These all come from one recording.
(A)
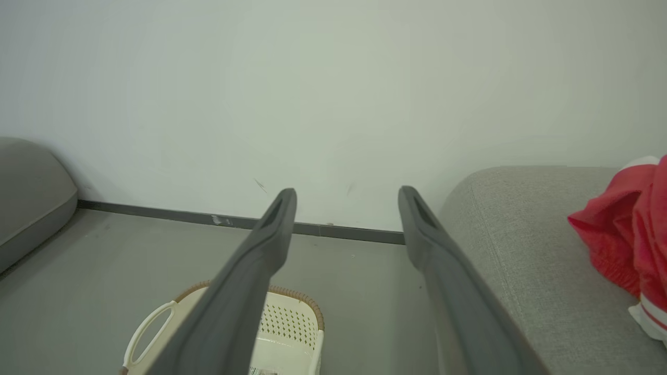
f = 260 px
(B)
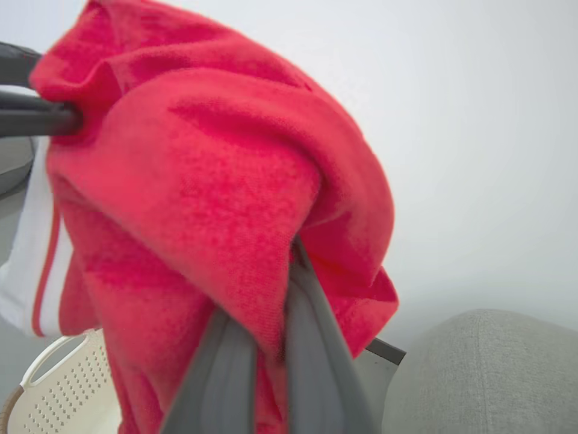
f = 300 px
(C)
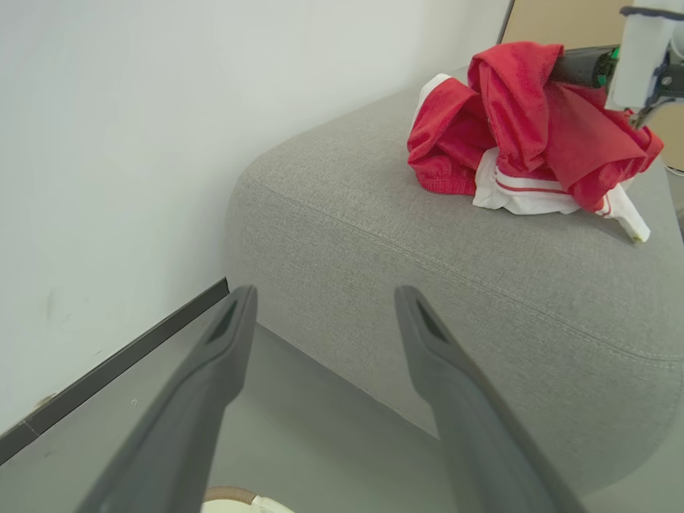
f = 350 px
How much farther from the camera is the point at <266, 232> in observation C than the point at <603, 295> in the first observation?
22.3 cm.
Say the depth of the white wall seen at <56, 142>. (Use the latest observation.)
About 38.8 cm.
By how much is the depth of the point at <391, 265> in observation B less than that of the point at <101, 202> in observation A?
15.2 cm.
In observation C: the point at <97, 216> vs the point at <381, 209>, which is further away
The point at <97, 216>.
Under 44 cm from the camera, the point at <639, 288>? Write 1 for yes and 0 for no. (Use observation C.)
1
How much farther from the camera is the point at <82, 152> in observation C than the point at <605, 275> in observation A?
18.2 cm.
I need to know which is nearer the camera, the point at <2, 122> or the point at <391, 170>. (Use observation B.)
The point at <2, 122>.
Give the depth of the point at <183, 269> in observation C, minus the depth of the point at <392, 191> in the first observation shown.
12.7 cm.
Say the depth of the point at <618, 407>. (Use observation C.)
About 30.1 cm.
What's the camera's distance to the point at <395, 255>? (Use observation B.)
About 54.5 cm.
